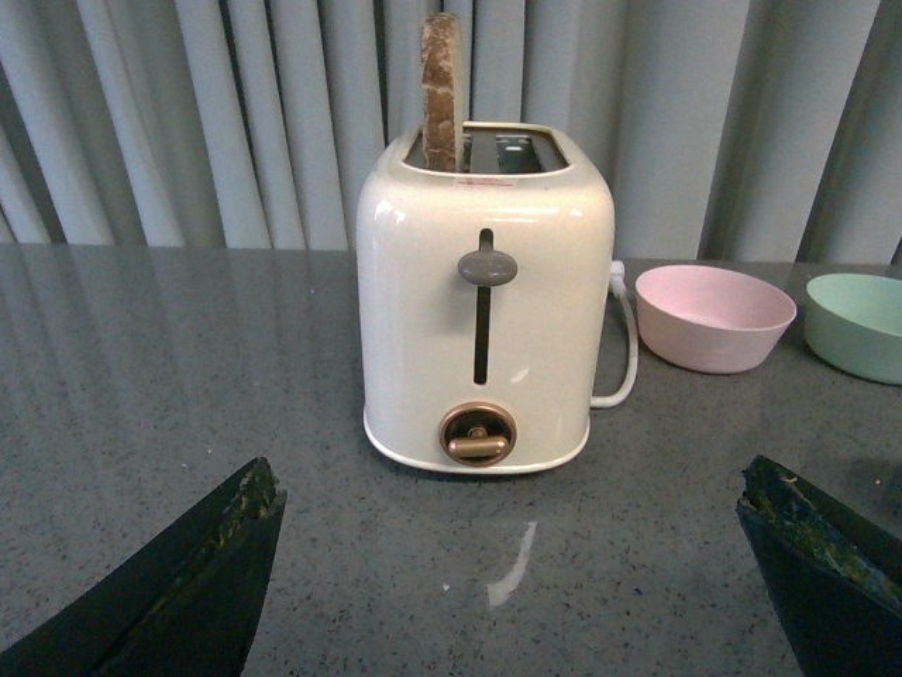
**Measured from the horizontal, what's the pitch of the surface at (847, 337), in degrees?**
73

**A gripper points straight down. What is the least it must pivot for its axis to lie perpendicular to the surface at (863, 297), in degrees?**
69

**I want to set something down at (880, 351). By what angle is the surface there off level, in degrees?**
73

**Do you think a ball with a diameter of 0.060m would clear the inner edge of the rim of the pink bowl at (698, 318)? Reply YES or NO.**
YES

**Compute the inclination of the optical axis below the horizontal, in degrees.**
29

